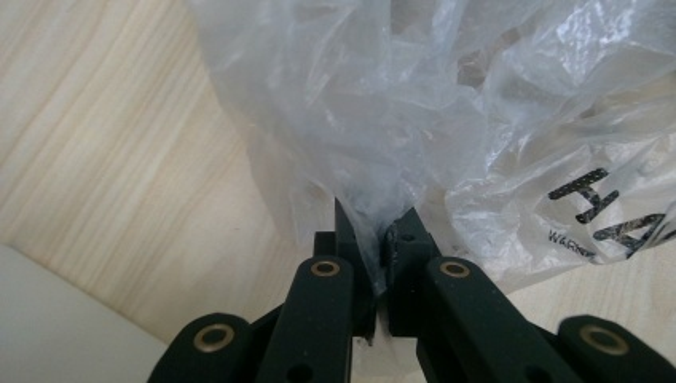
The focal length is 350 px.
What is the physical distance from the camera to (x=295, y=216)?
0.15 metres

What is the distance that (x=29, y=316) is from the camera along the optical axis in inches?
6.23

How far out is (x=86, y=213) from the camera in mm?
168

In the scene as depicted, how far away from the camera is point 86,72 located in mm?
184

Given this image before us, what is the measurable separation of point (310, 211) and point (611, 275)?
0.12 m

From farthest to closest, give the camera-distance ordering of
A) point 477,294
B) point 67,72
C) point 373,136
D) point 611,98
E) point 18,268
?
1. point 67,72
2. point 18,268
3. point 611,98
4. point 373,136
5. point 477,294

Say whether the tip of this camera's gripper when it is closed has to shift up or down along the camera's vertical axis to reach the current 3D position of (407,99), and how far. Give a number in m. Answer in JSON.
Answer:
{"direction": "up", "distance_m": 0.041}

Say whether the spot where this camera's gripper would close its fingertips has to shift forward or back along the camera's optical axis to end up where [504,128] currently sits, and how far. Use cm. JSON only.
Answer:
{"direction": "forward", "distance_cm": 2.0}

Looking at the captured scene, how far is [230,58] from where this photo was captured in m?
0.17

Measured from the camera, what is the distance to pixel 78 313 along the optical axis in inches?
6.16

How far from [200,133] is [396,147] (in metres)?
0.10

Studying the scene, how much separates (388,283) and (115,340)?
139 millimetres

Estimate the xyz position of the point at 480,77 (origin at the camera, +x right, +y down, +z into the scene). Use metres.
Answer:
(0.059, -0.047, 0.142)

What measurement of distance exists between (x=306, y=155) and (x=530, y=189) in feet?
0.27

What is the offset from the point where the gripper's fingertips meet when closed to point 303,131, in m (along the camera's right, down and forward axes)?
(-0.022, -0.029, 0.012)

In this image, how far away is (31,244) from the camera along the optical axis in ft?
0.55

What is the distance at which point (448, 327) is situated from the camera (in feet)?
0.20

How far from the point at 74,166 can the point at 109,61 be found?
5.9 centimetres

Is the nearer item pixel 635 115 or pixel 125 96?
pixel 635 115

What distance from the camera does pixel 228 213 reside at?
6.33 inches

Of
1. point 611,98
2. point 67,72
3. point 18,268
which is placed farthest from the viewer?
point 67,72

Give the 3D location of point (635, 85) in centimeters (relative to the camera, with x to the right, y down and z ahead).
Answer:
(11.7, -4.2, 13.6)

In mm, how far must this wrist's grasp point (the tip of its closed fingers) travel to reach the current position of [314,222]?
30

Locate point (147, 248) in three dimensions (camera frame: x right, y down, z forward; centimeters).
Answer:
(-8.9, 2.6, 16.2)

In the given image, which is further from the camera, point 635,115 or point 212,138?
point 212,138

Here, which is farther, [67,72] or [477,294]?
[67,72]

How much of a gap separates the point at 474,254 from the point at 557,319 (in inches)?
2.12
